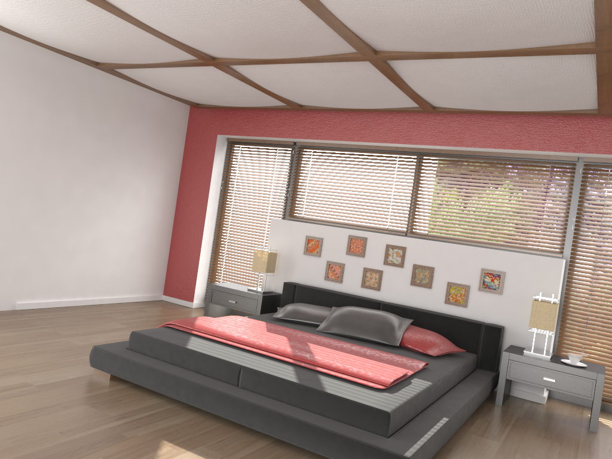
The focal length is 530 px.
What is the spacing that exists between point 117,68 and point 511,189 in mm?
3819

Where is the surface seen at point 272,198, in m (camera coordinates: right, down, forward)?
(-0.39, -0.36, 6.11)

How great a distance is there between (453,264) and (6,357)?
361 cm

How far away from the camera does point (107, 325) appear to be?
16.0 feet

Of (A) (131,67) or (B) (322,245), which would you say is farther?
(B) (322,245)

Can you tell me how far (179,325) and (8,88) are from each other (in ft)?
8.92

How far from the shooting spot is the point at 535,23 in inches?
105

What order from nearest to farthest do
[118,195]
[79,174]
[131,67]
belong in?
[131,67] < [79,174] < [118,195]

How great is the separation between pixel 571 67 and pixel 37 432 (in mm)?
3604

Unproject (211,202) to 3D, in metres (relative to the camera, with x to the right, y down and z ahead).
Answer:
(-1.15, -0.32, 6.42)

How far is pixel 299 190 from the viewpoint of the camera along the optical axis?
237 inches

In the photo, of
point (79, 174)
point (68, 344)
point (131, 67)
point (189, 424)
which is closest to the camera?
point (189, 424)

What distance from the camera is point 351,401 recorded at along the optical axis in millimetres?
2729

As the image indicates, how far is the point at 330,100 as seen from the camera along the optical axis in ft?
15.7

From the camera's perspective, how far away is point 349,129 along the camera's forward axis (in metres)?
5.50

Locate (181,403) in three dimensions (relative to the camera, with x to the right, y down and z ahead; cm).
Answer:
(-75, 105, 320)

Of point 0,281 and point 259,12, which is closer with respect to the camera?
point 259,12

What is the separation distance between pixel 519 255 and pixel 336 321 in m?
1.66

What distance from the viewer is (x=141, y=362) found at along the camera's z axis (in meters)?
3.27

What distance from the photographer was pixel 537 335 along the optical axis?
4.41 meters

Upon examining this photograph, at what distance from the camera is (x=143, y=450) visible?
251 cm

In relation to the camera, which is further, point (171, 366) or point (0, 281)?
point (0, 281)

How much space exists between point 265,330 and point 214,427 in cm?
117
